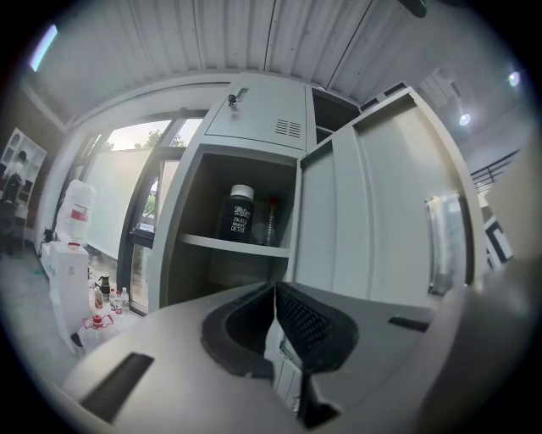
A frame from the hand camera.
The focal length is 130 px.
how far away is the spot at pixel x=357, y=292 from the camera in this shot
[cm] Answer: It's about 11.7 centimeters away.
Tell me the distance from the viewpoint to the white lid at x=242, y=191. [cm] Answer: I'd estimate 32.5 centimeters.
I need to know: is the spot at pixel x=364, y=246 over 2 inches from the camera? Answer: yep
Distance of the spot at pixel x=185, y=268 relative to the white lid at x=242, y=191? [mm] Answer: About 245 millimeters.
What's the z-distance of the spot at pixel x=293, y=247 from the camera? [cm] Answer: Depth: 24.0 centimeters.
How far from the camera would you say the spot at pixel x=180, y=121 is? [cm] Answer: Its depth is about 111.4 centimeters.
